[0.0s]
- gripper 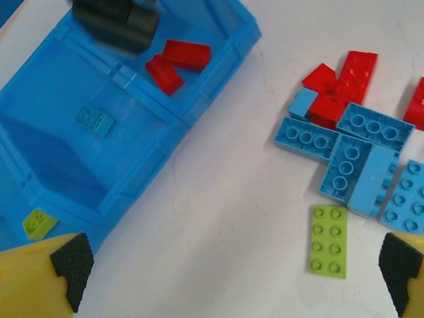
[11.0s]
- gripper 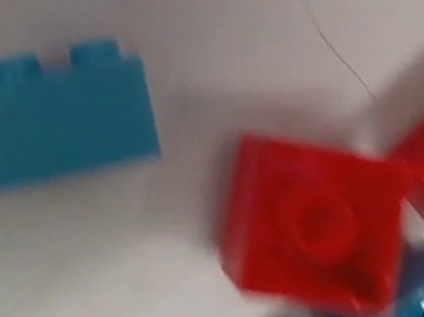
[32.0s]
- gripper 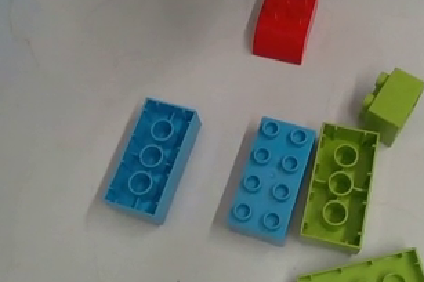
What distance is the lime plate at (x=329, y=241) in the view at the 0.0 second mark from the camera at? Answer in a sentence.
That's 27.3 cm.
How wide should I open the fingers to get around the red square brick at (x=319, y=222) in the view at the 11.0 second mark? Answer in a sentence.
That'd be about 3.8 cm.
